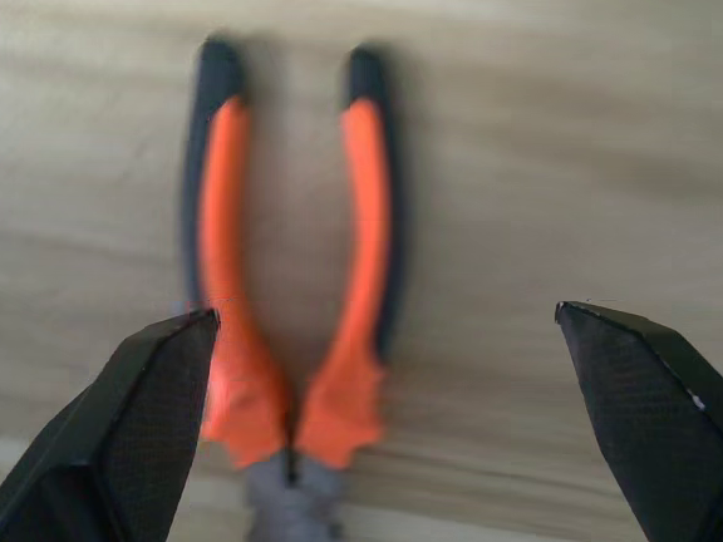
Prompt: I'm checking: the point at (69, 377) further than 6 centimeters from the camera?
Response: Yes

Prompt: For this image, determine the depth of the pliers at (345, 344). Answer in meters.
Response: Maybe 0.125 meters.

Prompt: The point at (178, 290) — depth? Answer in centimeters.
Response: 13.3 centimeters from the camera.

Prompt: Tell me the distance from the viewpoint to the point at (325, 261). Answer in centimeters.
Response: The camera is 13.5 centimeters from the point at (325, 261).

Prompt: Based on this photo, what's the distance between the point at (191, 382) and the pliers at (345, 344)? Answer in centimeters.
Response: ~4.6 centimeters

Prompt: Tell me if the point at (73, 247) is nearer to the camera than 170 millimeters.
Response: Yes

